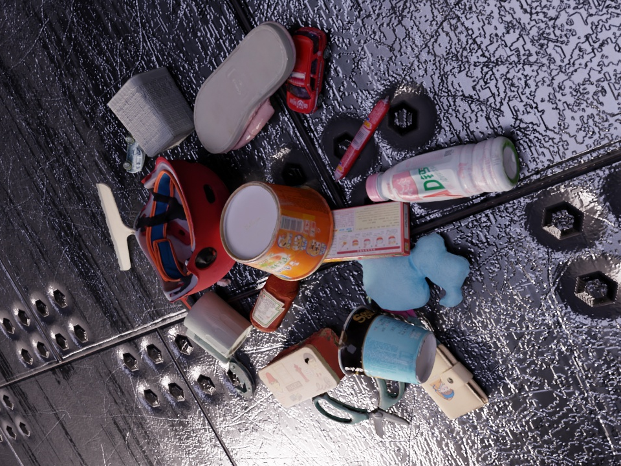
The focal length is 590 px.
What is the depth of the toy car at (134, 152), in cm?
108.5
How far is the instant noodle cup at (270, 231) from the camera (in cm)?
89.4
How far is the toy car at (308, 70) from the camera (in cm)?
84.0
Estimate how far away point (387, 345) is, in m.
0.840
